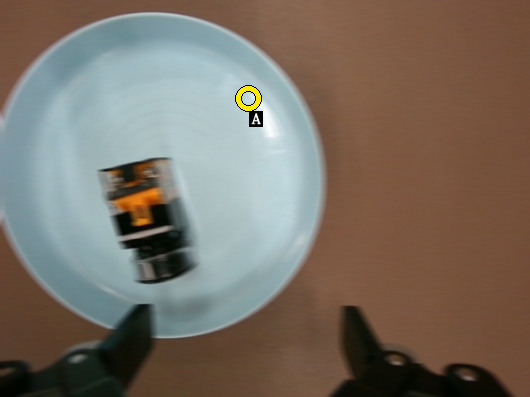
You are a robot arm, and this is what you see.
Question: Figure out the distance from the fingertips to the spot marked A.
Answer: 128 mm

